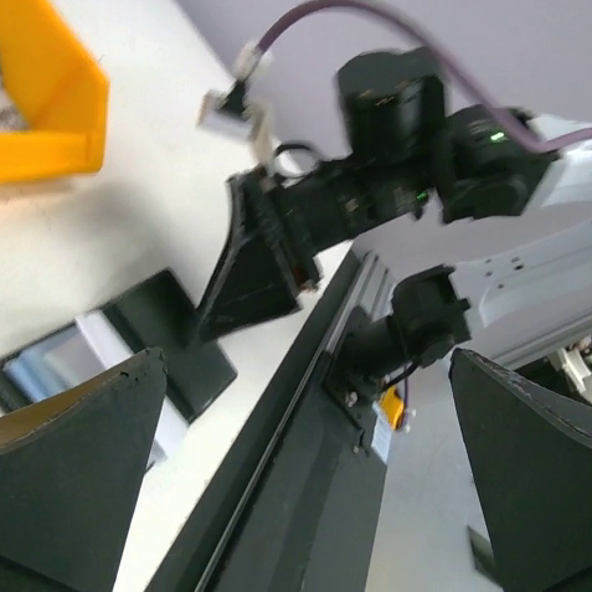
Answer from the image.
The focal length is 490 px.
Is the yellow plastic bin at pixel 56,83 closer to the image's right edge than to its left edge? No.
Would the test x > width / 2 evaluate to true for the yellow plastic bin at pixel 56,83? No.
